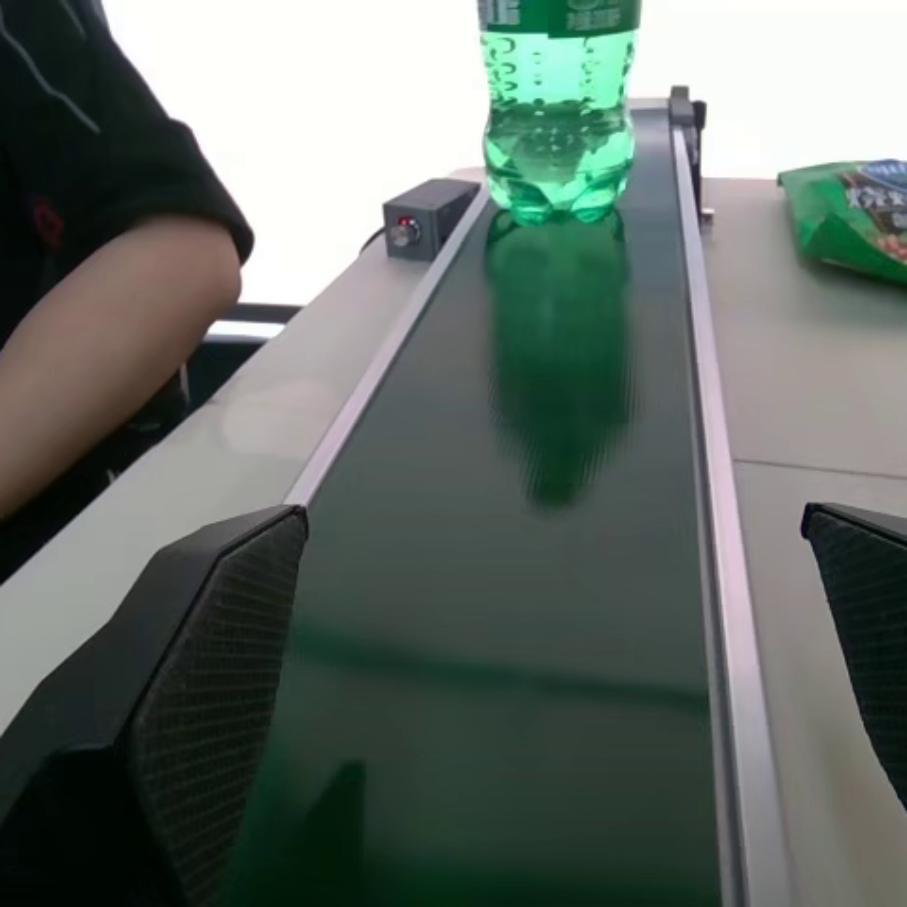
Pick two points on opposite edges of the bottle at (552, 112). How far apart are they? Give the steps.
Actual size ≈ 5.6 cm
Edge pixels: (490, 112), (628, 112)
Size in the image = 628 - 490 = 138 px
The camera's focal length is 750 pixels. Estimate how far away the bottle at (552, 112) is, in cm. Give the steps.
Depth = focal length * actual size / size in the image = 750 * 5.6 / 138 = 30.4 cm
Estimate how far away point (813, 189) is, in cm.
43.2
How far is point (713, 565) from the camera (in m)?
0.134
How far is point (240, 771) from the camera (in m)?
0.076
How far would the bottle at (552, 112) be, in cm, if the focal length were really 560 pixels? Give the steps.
Depth = focal length * actual size / size in the image = 560 * 5.6 / 138 = 22.7 cm
